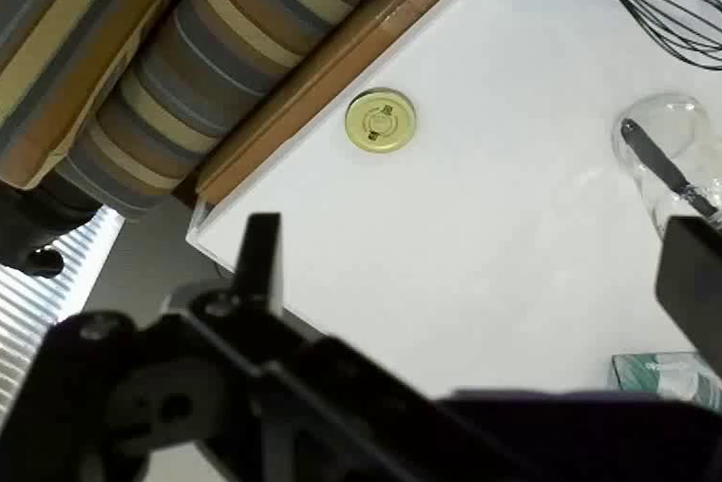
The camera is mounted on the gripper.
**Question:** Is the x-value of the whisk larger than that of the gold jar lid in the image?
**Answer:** Yes.

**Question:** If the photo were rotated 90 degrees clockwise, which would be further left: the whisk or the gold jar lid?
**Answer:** The gold jar lid.

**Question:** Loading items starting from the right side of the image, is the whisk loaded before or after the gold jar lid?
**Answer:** Before.

